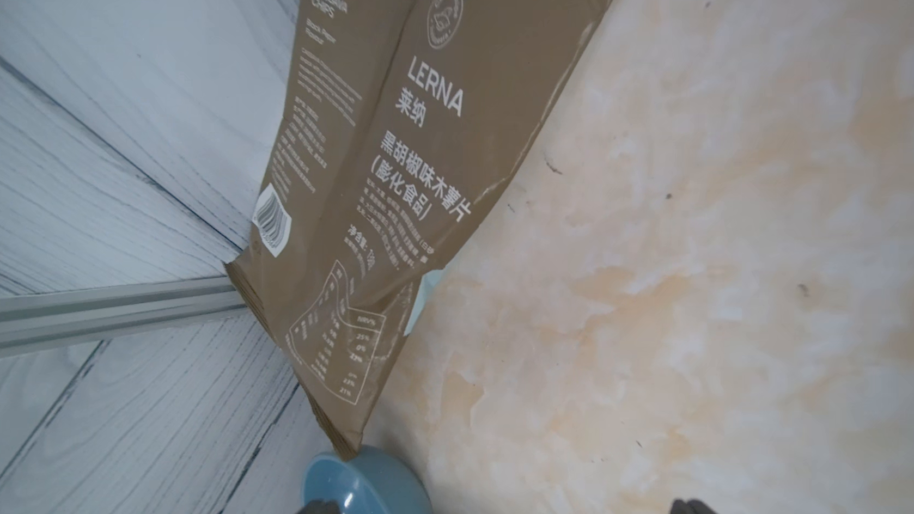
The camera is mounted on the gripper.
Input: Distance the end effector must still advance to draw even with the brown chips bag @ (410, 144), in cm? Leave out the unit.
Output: 14
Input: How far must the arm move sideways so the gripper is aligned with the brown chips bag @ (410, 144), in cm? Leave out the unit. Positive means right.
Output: -4
